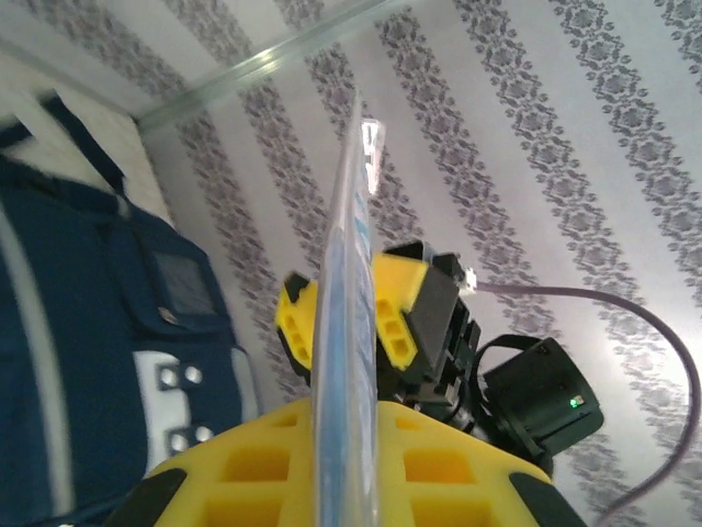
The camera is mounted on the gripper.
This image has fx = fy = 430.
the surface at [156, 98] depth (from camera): 75.5 centimetres
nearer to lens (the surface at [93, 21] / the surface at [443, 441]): the surface at [443, 441]
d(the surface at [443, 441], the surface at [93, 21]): 68.9 centimetres
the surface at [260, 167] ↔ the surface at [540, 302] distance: 52.6 centimetres
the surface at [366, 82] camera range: 74.0 centimetres
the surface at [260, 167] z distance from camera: 77.0 centimetres
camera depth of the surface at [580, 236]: 68.2 centimetres
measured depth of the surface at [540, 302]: 69.2 centimetres
